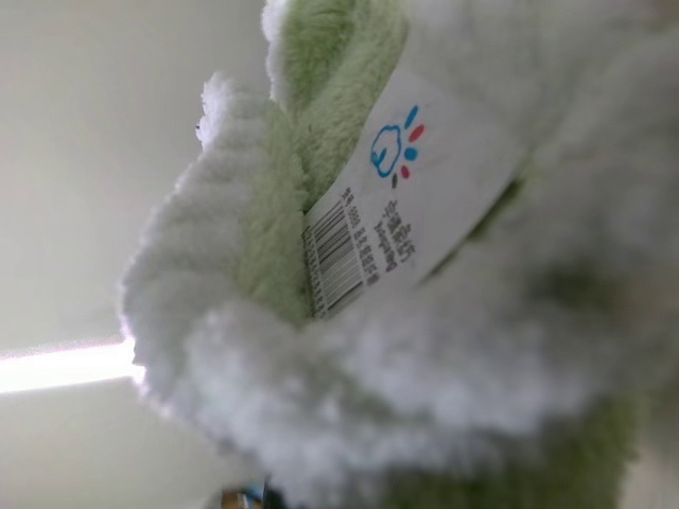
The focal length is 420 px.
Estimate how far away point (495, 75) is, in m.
0.09
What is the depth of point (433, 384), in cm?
7.2
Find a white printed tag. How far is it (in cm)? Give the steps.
Position in the image: (414, 217)
Opposite edges: (344, 307), (468, 98)
Size in the image = sqrt((468 - 344)**2 + (307 - 98)**2) = 243 px
Physical size ~ 5.7 cm
Distance from the camera = focal length * physical size / size in the image = 420 * 5.7 / 243 = 9.9 cm
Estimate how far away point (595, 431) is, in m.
0.07
